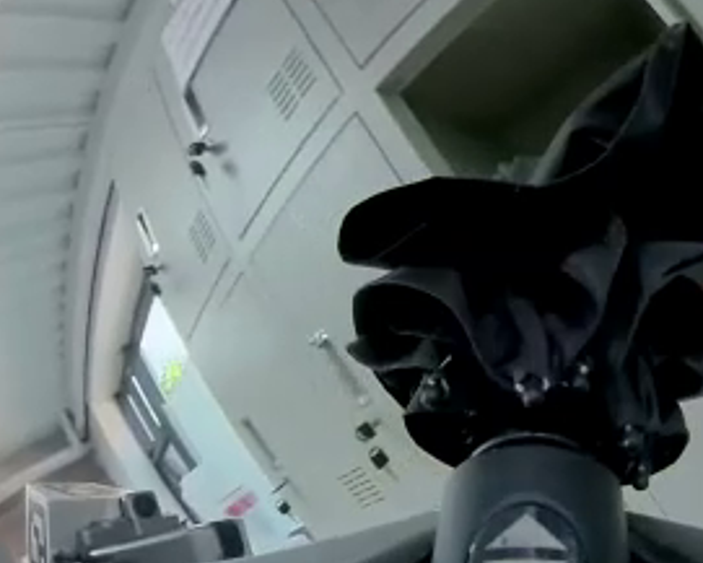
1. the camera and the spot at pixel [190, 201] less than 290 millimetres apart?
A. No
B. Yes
A.
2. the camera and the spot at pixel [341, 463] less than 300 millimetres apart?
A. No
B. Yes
A.
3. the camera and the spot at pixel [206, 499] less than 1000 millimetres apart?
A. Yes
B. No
B.
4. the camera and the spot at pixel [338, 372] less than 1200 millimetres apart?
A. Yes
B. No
A.
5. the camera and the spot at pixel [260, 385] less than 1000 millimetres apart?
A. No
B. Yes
B.
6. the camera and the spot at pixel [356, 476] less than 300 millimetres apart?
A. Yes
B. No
B.
